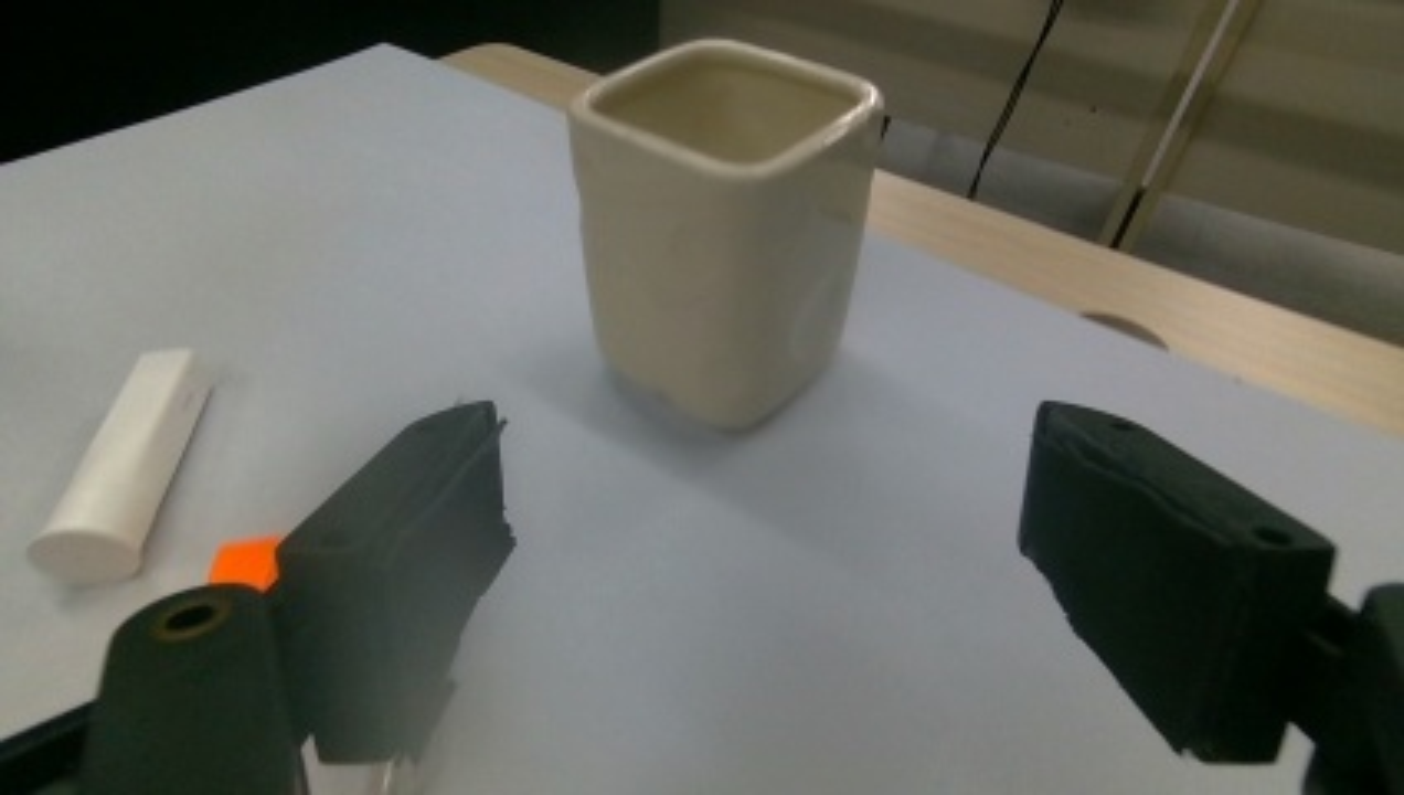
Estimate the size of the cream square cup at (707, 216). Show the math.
True size ~ 12.8 cm
Endpoints: (675, 405), (738, 43)
Apparent size = sqrt((738 - 675)**2 + (405 - 43)**2) = 367 px
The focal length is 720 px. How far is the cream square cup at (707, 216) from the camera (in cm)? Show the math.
Distance = focal length * true size / apparent size = 720 * 12.8 / 367 = 25.1 cm
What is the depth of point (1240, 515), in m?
0.067
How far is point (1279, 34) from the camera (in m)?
1.073
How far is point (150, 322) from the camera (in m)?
0.311
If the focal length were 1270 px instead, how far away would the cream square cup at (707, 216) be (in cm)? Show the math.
Distance = focal length * true size / apparent size = 1270 * 12.8 / 367 = 44.3 cm
